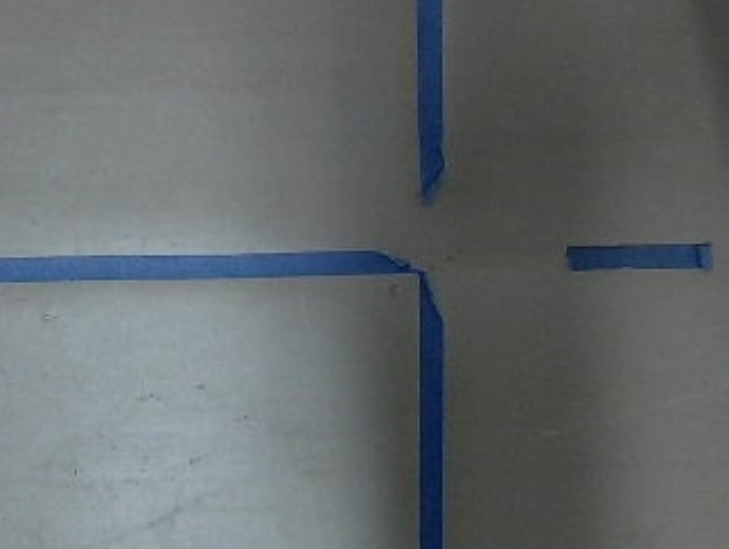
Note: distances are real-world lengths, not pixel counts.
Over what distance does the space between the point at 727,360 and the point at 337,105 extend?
0.639ft

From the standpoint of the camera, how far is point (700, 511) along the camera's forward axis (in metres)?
0.451

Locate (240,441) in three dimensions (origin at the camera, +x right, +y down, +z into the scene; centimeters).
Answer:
(-5.2, 7.1, 44.2)

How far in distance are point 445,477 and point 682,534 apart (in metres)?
0.106

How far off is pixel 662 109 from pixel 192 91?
18.9 centimetres

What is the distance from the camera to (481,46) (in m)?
0.419

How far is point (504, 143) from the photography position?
0.425 metres

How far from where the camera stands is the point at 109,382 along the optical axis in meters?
0.436

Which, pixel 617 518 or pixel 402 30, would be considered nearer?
pixel 402 30

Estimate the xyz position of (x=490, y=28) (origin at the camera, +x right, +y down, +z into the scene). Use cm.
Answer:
(5.0, -9.8, 41.8)

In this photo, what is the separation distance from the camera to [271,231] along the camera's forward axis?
42.8 centimetres

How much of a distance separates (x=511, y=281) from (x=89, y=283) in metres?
0.174

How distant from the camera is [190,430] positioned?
440 mm

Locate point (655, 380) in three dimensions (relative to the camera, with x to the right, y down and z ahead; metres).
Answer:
(0.123, 0.045, 0.442)

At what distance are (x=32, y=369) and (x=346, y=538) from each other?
15.0cm

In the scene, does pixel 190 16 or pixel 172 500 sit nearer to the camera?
pixel 190 16

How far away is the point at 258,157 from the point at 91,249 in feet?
0.257

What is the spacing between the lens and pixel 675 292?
436 mm

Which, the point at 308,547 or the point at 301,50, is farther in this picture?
the point at 308,547

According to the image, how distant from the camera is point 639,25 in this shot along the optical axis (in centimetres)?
41.9

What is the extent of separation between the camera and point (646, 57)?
421mm
